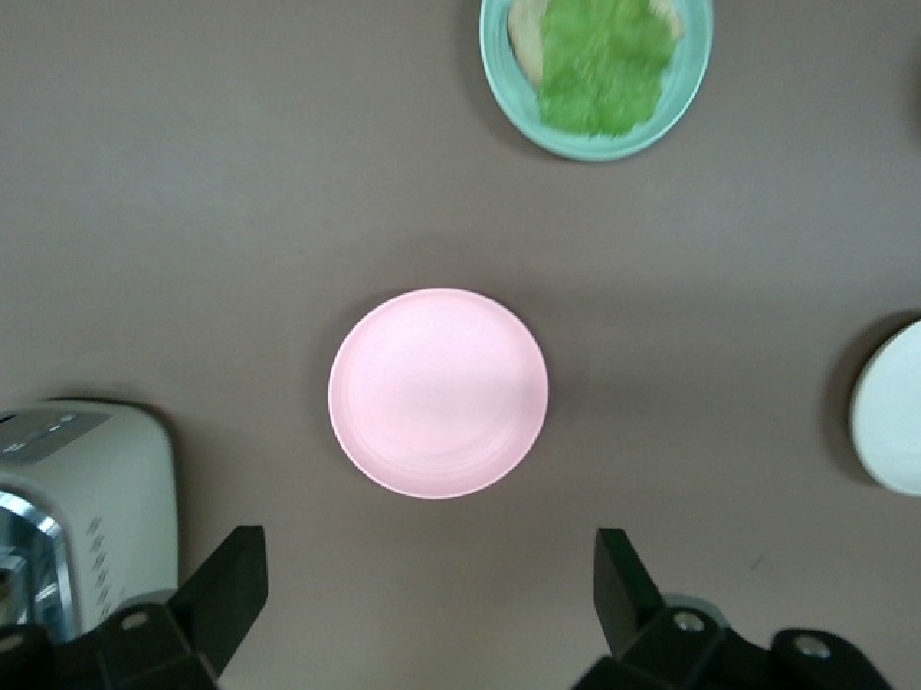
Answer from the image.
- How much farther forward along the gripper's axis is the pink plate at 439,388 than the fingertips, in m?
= 0.358
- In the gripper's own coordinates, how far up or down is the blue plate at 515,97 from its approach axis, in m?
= up 0.249
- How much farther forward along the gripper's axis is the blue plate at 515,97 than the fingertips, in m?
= 0.327
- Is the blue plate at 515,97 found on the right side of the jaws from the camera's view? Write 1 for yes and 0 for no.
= 1
